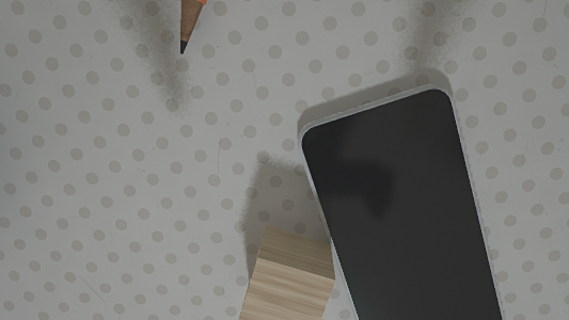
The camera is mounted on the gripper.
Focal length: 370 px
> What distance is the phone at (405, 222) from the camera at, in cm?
18.4
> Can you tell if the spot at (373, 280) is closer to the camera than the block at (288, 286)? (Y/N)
N
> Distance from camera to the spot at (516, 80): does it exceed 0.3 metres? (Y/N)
N
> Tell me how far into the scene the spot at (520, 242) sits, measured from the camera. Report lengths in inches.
7.5
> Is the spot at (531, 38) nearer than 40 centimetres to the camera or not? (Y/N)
Y
